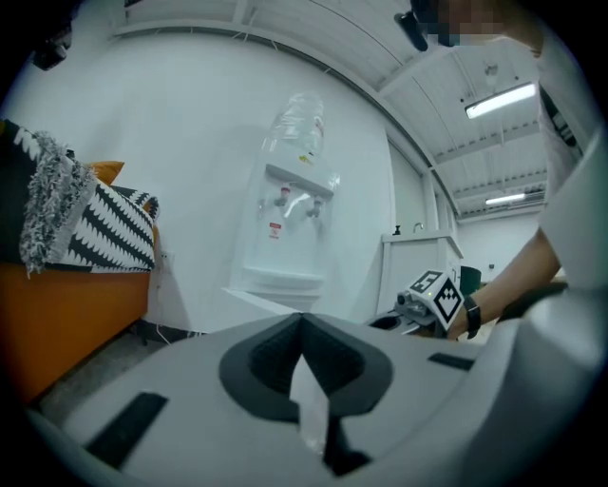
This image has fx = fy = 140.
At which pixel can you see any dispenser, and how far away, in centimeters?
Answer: 284,238, 41.2 cm
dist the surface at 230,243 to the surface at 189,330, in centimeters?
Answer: Approx. 44.6 cm
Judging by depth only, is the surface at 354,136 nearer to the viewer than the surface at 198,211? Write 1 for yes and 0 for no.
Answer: 0
